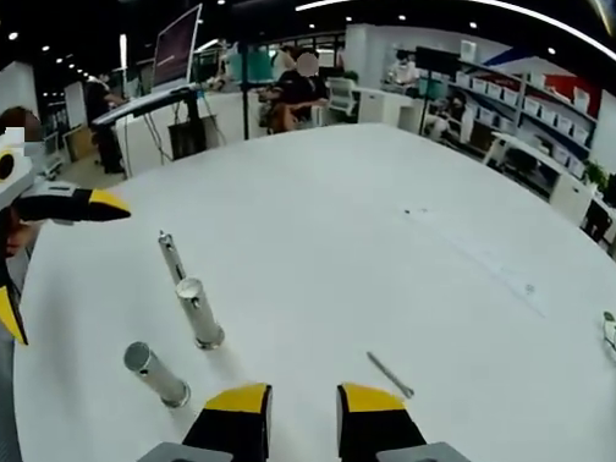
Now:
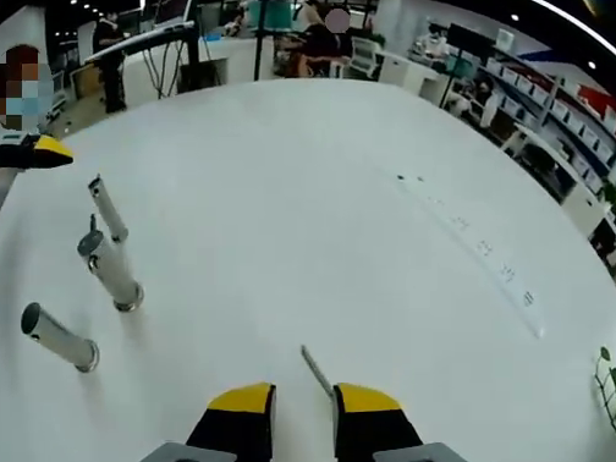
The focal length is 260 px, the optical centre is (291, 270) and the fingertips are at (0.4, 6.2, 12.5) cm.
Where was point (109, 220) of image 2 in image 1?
[176, 272]
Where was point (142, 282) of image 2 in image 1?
[220, 323]
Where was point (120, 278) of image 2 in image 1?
[209, 318]
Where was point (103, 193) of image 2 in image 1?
[173, 248]
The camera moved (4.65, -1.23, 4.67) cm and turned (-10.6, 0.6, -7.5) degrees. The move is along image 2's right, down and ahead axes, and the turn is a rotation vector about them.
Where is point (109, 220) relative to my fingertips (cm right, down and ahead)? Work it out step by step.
Same point in image 1: (176, 272)
Lens distortion: too large to triangulate
Depth ≈ 18.2 cm
Right of the camera ≈ -15.9 cm
Down from the camera ≈ -4.3 cm
Offset = (right, down, depth) - fingertips = (-15.9, -4.3, 18.2) - (0.4, 6.2, 12.5) = (-16.3, -10.5, 5.7) cm
Between the fingers? no
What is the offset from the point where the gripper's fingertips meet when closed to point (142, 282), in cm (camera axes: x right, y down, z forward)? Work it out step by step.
Same point in image 1: (220, 323)
Lens distortion: too large to triangulate
Depth ≈ 17.5 cm
Right of the camera ≈ -11.4 cm
Down from the camera ≈ 1.0 cm
Offset = (right, down, depth) - fingertips = (-11.4, 1.0, 17.5) - (0.4, 6.2, 12.5) = (-11.8, -5.2, 5.0) cm
Between the fingers? no
